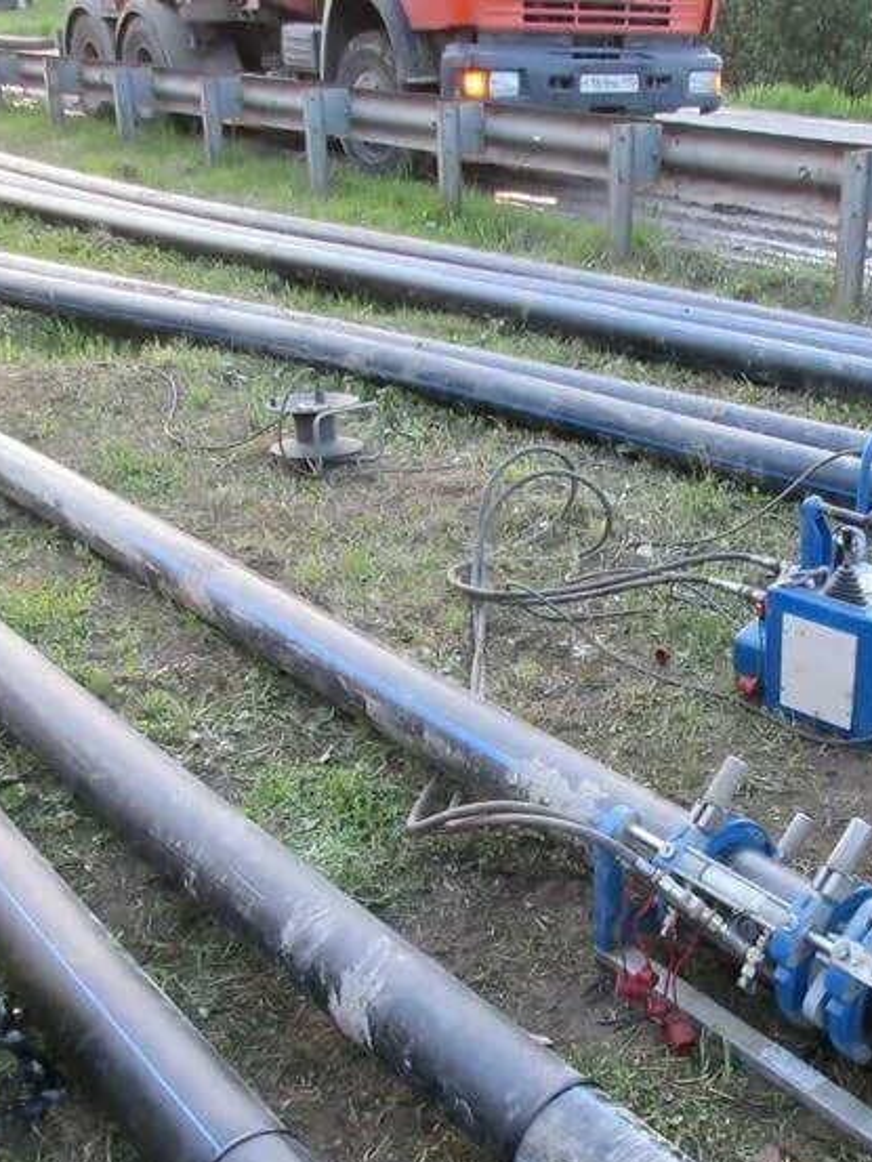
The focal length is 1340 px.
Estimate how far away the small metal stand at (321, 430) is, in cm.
502.7
